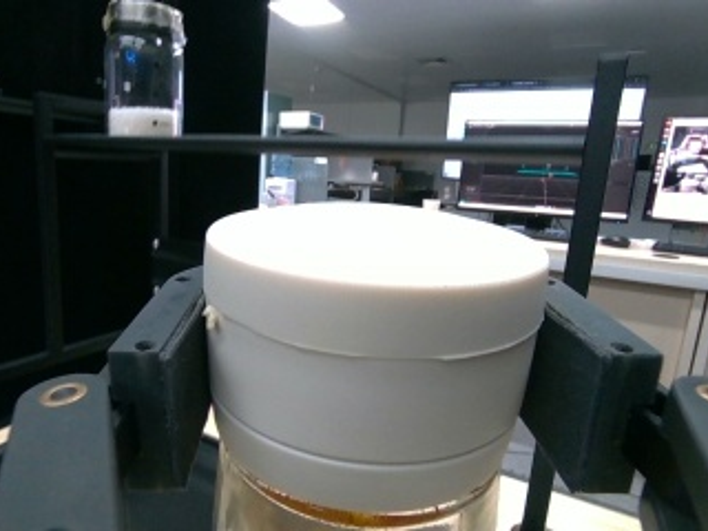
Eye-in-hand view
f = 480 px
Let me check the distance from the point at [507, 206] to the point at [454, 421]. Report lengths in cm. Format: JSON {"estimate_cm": 183.7}
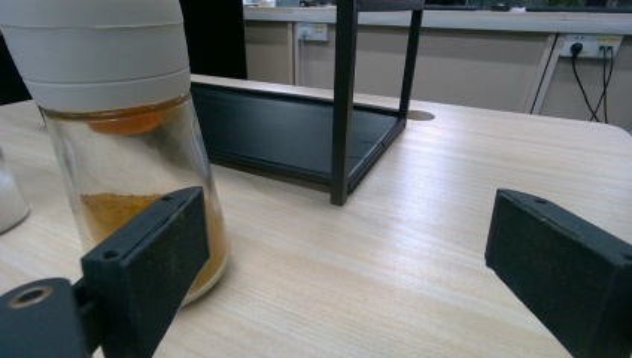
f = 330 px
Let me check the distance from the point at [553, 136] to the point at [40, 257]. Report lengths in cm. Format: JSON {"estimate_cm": 56.9}
